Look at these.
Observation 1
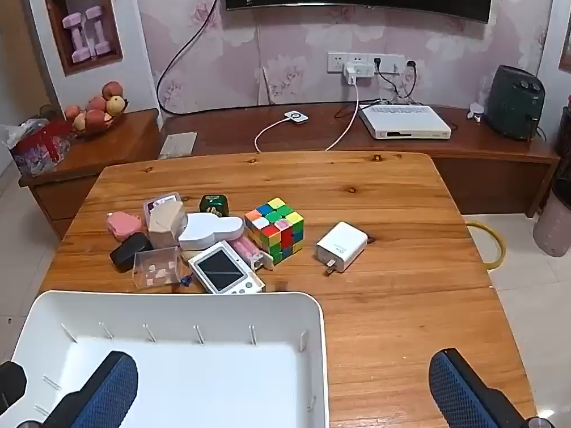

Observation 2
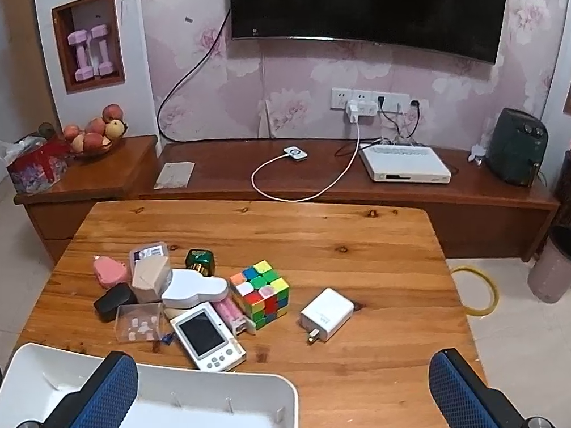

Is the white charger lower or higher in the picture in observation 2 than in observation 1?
lower
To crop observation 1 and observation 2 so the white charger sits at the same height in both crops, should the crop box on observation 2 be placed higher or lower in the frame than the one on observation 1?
lower
